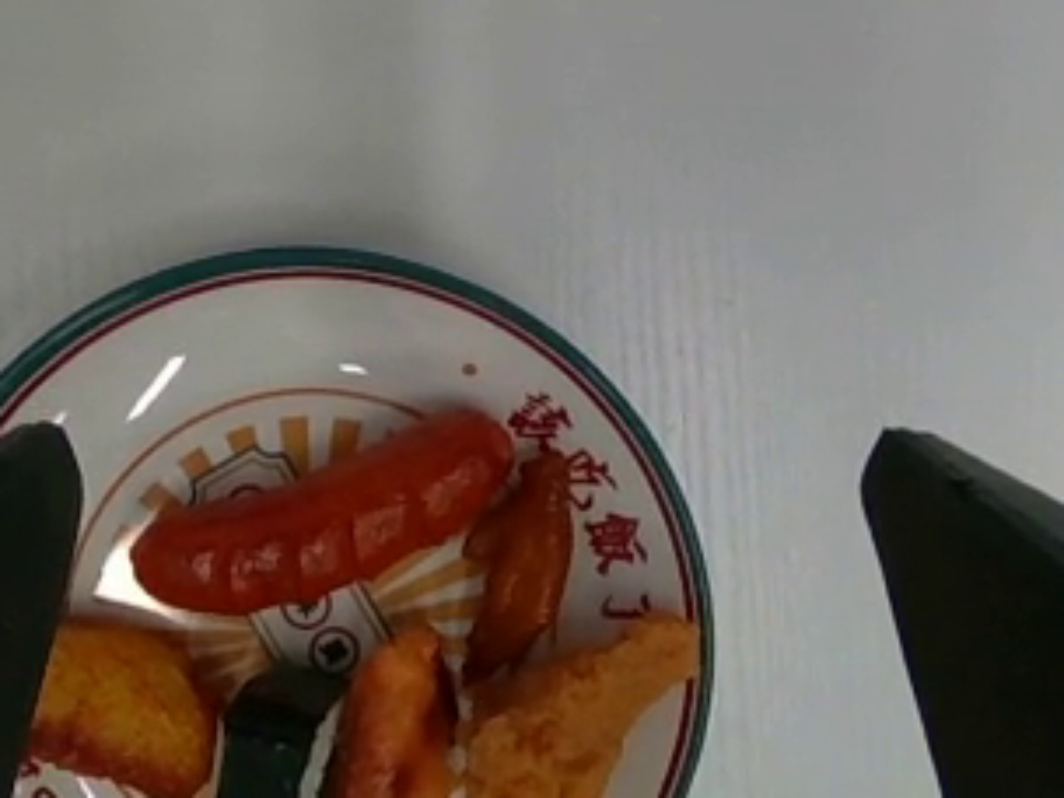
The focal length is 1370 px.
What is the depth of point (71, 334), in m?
0.325
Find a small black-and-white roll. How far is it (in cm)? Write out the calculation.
Pixel: (274, 764)
Edge pixels: (221, 763), (325, 779)
Span in pixels = sqrt((325 - 221)^2 + (779 - 763)^2) = 105 px
Physical span ≈ 2.3 cm
Distance from the camera = focal length * physical span / span in pixels = 1370 * 2.3 / 105 = 30.0 cm
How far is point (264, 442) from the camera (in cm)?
34.3
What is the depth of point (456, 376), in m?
0.342
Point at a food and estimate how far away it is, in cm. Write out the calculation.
Pixel: (320, 512)
Edge pixels: (152, 593), (508, 437)
Span in pixels = sqrt((508 - 152)^2 + (593 - 437)^2) = 389 px
Physical span ≈ 9.2 cm
Distance from the camera = focal length * physical span / span in pixels = 1370 * 9.2 / 389 = 32.4 cm
